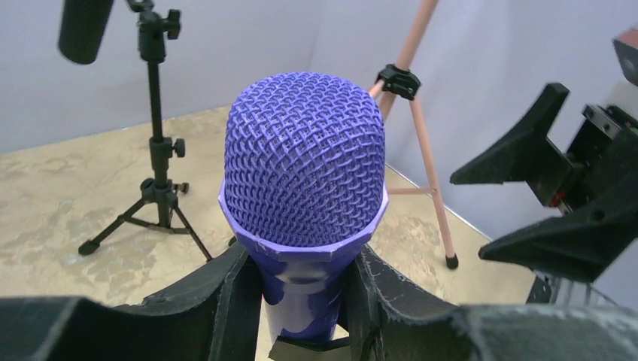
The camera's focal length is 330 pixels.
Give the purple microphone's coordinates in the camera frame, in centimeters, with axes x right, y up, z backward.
[-0.4, -0.3, -7.7]
